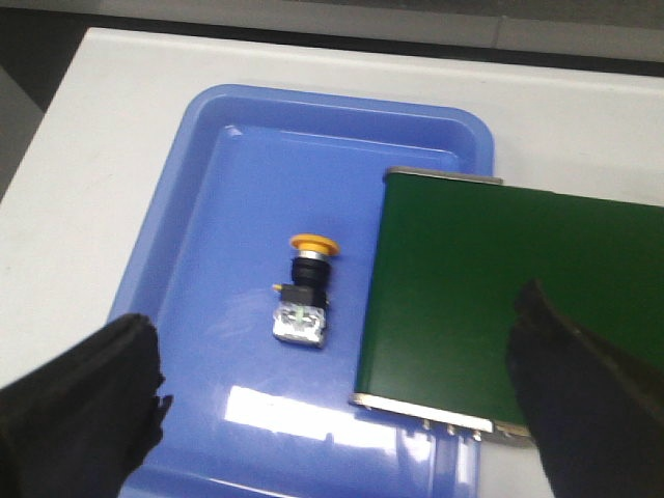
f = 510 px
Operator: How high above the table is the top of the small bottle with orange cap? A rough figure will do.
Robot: approximately 32 millimeters
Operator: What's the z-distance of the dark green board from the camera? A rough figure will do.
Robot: approximately 318 millimeters
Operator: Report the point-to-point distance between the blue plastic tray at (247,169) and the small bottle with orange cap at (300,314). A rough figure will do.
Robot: approximately 151 millimeters
